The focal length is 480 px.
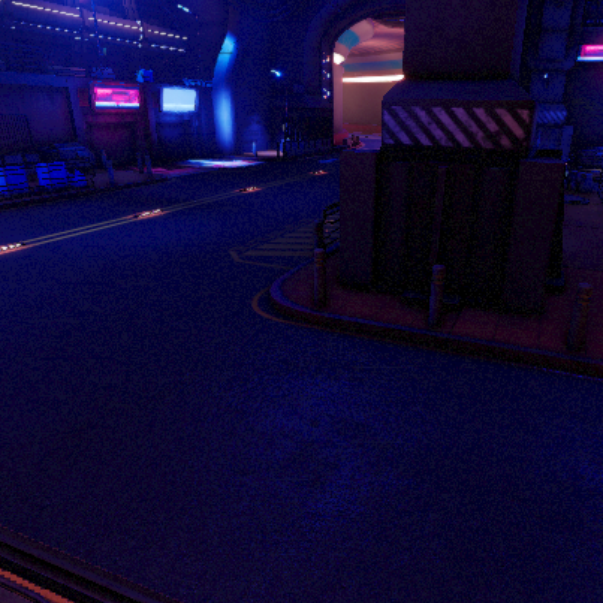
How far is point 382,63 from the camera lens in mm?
69362

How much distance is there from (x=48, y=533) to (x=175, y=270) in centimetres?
761

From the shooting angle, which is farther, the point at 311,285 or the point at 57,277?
the point at 57,277

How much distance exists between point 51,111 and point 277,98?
1873 centimetres

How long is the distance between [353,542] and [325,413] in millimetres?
1974

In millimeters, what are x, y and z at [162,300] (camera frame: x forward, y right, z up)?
(10002, -2674, 45)

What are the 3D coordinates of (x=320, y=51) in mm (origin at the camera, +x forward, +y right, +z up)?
(39853, 1820, 21008)

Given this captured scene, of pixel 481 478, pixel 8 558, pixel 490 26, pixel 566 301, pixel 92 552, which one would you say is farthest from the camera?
pixel 566 301

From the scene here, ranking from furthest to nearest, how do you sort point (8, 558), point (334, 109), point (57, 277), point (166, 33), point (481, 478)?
point (334, 109) → point (166, 33) → point (57, 277) → point (481, 478) → point (8, 558)

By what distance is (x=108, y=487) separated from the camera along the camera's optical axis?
5221 millimetres

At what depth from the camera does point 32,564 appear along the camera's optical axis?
268 centimetres

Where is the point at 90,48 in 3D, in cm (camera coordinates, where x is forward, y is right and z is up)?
(3472, -1408, 1732)

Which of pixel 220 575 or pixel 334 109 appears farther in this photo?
pixel 334 109

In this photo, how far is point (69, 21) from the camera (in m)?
31.9

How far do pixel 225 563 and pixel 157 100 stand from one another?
32.7 meters

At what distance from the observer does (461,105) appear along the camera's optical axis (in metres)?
8.15

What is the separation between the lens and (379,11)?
38445mm

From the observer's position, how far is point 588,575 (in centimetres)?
379

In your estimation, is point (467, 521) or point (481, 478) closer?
point (467, 521)

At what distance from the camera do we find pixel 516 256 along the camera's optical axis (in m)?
8.07

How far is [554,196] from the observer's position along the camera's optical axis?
7.45m

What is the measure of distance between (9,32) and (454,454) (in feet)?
115

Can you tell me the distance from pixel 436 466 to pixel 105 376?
4791mm
